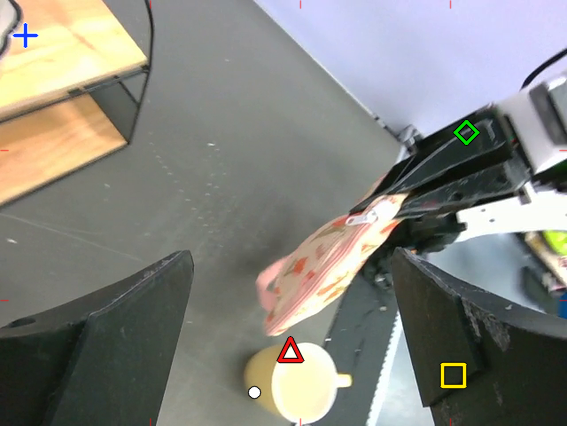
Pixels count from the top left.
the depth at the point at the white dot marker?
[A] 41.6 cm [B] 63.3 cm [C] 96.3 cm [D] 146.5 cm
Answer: A
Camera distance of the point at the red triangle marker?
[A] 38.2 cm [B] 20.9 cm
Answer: A
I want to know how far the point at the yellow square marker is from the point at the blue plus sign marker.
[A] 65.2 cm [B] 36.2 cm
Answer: B
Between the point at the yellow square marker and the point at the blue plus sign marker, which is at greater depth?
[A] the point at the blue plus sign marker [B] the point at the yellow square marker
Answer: A
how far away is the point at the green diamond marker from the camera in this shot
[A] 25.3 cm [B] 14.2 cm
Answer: A
